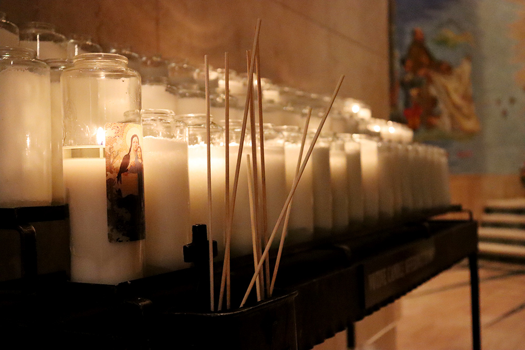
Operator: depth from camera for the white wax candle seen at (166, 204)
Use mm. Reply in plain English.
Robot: The white wax candle seen at (166, 204) sits about 816 millimetres away.
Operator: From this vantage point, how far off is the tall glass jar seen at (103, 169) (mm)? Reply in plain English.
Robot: Close to 764 millimetres.
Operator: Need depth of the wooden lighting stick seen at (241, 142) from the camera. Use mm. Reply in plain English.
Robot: I'd say 715 millimetres.
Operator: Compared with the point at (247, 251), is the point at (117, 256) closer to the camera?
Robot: Yes
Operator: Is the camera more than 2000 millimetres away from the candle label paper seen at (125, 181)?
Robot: No
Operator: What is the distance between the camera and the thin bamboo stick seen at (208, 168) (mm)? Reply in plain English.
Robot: Maybe 728 millimetres.
